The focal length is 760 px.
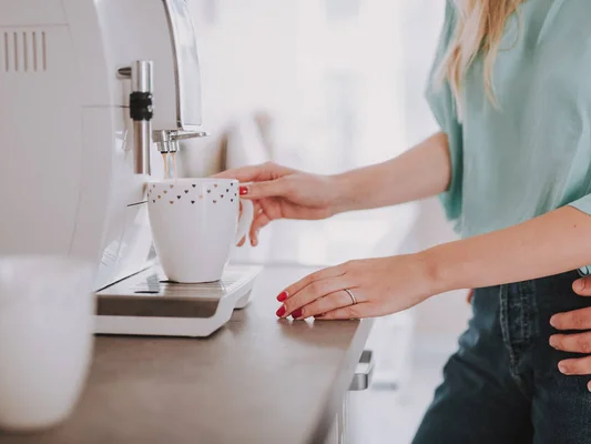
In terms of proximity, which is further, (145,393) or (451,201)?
(451,201)

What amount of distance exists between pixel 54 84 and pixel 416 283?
18.1 inches

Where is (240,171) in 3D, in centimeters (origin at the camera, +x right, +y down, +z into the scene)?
(-9, -8, 117)

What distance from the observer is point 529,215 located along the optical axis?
3.41 ft

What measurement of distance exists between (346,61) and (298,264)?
29.6 inches

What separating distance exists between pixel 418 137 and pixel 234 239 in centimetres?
184

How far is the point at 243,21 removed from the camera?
2681 millimetres

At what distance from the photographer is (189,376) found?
2.11 ft

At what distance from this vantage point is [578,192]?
0.97m

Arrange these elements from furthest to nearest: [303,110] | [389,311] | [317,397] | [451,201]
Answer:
[303,110] > [451,201] > [389,311] > [317,397]

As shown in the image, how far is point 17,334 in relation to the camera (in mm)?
480

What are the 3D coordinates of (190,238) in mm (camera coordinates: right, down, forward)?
(-123, 19, 888)

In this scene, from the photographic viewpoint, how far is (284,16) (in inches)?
105

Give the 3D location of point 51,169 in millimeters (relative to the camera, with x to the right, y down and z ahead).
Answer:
(-272, -59, 847)

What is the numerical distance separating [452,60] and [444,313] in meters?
1.82

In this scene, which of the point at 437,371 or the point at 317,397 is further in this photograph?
the point at 437,371

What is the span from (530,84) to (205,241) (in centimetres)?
49

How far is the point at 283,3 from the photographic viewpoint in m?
2.66

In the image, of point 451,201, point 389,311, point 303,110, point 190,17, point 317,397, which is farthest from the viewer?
point 303,110

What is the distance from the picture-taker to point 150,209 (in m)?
0.90

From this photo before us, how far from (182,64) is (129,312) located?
12.8 inches

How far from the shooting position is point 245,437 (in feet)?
1.64

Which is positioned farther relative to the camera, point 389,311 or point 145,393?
point 389,311
